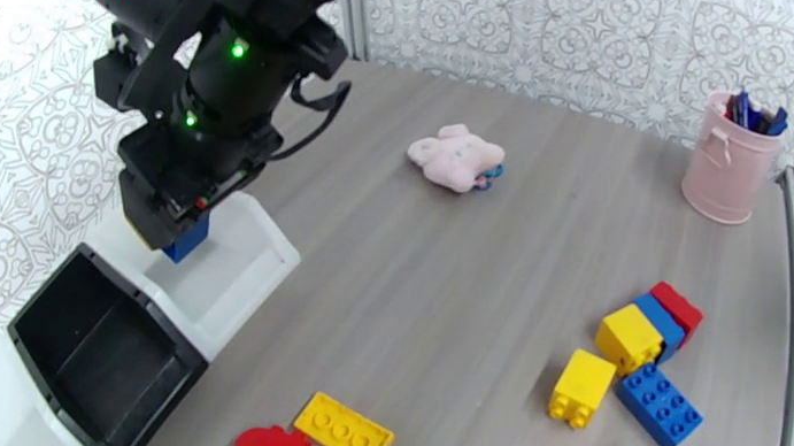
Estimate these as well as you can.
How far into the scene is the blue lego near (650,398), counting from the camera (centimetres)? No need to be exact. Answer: roughly 31 cm
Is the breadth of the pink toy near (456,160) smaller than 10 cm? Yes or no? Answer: yes
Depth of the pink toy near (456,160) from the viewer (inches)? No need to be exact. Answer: roughly 18 in
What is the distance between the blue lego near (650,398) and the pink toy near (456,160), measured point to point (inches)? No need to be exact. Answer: roughly 11 in
